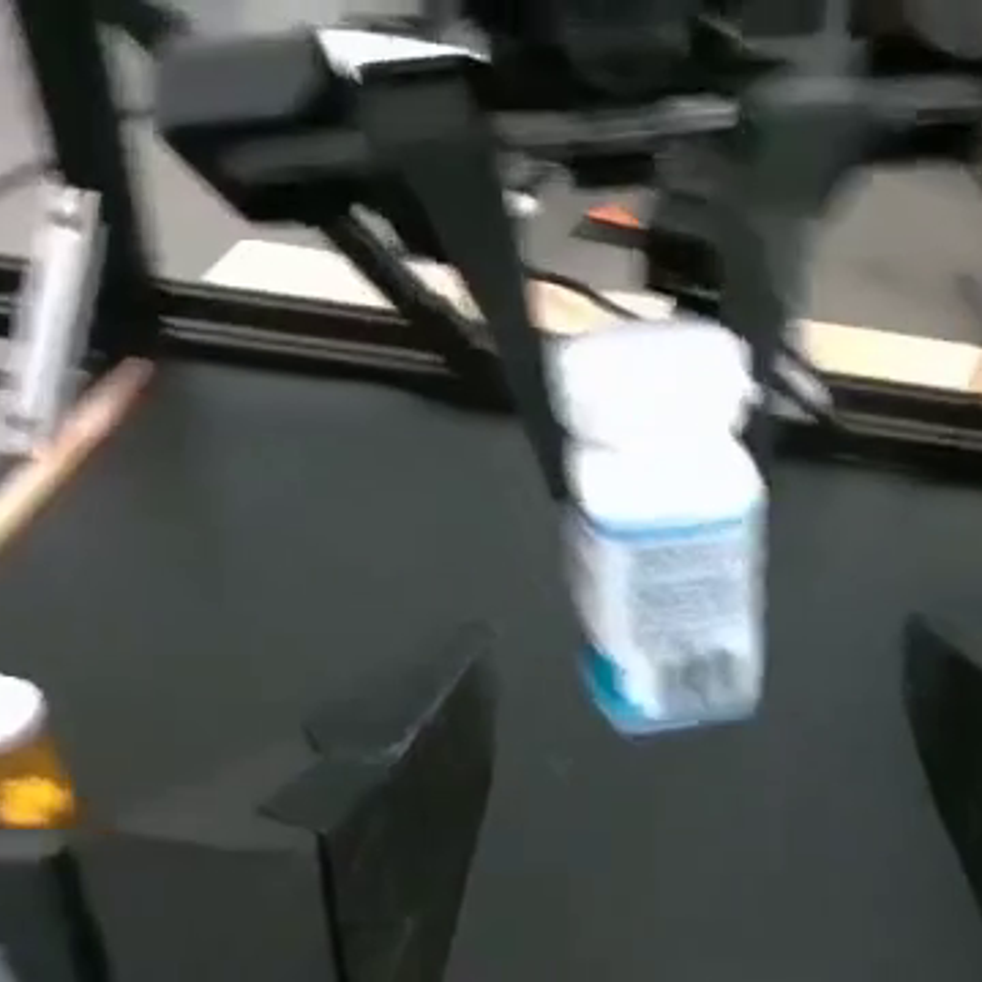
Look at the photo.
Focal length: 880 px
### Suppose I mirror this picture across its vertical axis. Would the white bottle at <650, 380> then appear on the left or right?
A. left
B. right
A. left

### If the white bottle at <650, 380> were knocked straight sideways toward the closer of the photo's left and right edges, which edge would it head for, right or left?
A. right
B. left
A. right

